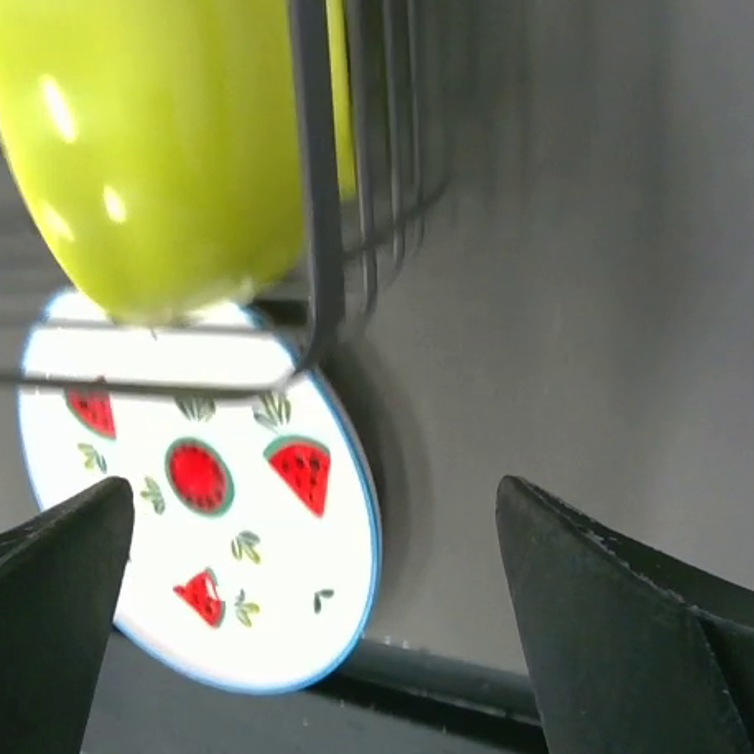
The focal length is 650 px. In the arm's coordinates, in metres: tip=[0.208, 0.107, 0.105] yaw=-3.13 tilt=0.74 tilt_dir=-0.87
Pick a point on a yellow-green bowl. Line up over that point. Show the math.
Yellow-green bowl: at (145, 124)
Where the gripper would land: (453, 385)
Offset right in the image ≈ -0.031 m
Offset up in the image ≈ 0.077 m
Image right, in the arm's axes = (cos(yaw), sin(yaw)) = (cos(-3.13), sin(-3.13)) = (-1.000, -0.012)
Image up, in the arm's axes = (-sin(yaw), cos(yaw)) = (0.012, -1.000)
Move = offset right × image right + offset up × image up = -0.031 × (-1.000, -0.012) + 0.077 × (0.012, -1.000) = (0.032, -0.077) m
Target = tip + move = (0.208, 0.107) + (0.032, -0.077) = (0.240, 0.030) m
Length of the move = √(0.032² + (-0.077)²) = 0.083 m
Lined up before the move (within 0.02 m)? 0.083 ≥ 0.02, so no
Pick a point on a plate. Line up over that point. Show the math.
Plate: at (255, 552)
Where the gripper would land: (453, 385)
Offset right in the image ≈ -0.084 m
Offset up in the image ≈ -0.092 m
Image right, in the arm's axes = (cos(yaw), sin(yaw)) = (cos(-3.13), sin(-3.13)) = (-1.000, -0.012)
Image up, in the arm's axes = (-sin(yaw), cos(yaw)) = (0.012, -1.000)
Move = offset right × image right + offset up × image up = -0.084 × (-1.000, -0.012) + (-0.092) × (0.012, -1.000) = (0.083, 0.093) m
Target = tip + move = (0.208, 0.107) + (0.083, 0.093) = (0.291, 0.200) m
Length of the move = √(0.083² + 0.093²) = 0.125 m
Lined up before the move (within 0.02 m)? 0.125 ≥ 0.02, so no
